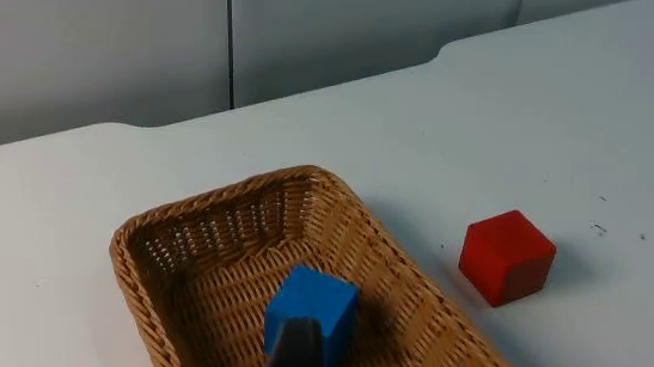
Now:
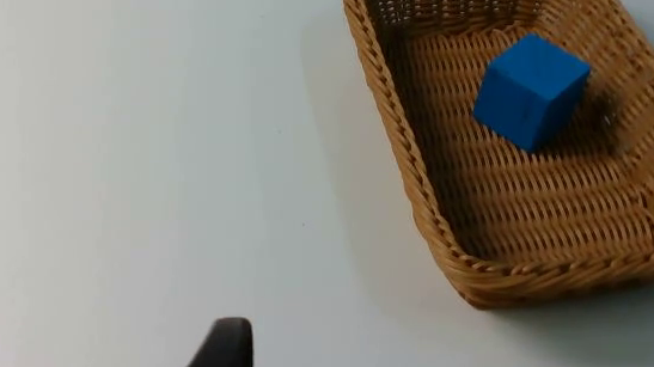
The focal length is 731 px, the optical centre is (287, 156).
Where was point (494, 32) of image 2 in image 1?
[269, 252]
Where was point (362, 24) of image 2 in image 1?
[137, 294]
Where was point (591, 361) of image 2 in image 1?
out of view
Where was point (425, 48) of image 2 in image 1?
[207, 284]
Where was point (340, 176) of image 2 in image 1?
out of view
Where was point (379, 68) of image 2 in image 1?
[161, 343]
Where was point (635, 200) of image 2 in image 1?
out of view
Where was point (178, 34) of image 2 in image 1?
out of view
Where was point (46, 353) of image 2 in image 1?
out of view
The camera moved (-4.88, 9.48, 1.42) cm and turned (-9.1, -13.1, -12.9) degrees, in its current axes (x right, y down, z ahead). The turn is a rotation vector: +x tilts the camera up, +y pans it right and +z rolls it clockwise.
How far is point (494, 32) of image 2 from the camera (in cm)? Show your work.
In image 1: (269, 252)
Lens distortion: small
With the camera's turn undone = (269, 252) rotated by (9.1, 13.1, 12.9) degrees = (428, 149)
Shift in y = 149 - 32 = 117 px
Pixels from centre = 149 - 156 = -7 px
Depth = (focal length * move down - pixels from centre * move ahead) / shift = (731 * 9.48 - (-7) * 1.42) / 117 = (6929.88 - (-9.94)) / 117 = 6939.82 / 117 = 59.3 cm
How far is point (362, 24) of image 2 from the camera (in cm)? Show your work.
In image 1: (137, 294)
Lens distortion: small
With the camera's turn undone = (137, 294) rotated by (9.1, 13.1, 12.9) degrees = (293, 158)
Shift in y = 158 - 24 = 134 px
Pixels from centre = 158 - 156 = 2 px
Depth = (focal length * move down - pixels from centre * move ahead) / shift = (731 * 9.48 - 2 * 1.42) / 134 = (6929.88 - 2.84) / 134 = 6927.04 / 134 = 51.7 cm
